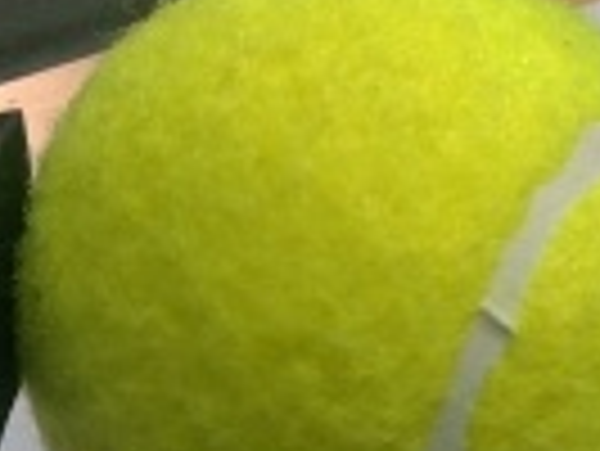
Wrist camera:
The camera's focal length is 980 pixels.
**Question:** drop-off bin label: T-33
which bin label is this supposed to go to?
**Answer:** it should go to the bin labelled T-33.

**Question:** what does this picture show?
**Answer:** it's a close-up of a fuzzy yellow-green ball with a pale seam, with bits of dark and light surfaces at the left edge.

**Question:** what is distance between point column 327, row 133 and the fuzzy yellow-green tennis ball seen at column 376, row 286
Tell me briefly.
**Answer:** The distance is about 13 mm.

**Question:** Roughly how far is point column 56, row 24 from point column 448, row 42 in the actual scene? Tell me briefly.
**Answer:** It's about 1560 mm.

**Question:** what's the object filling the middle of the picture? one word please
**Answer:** ball

**Question:** From this vantage point, how far off is the fuzzy yellow-green tennis ball seen at column 376, row 286? Tell me briefly.
**Answer:** I'd estimate 77 mm.

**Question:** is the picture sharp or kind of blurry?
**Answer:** it's kind of blurry, with soft, low-res detail.

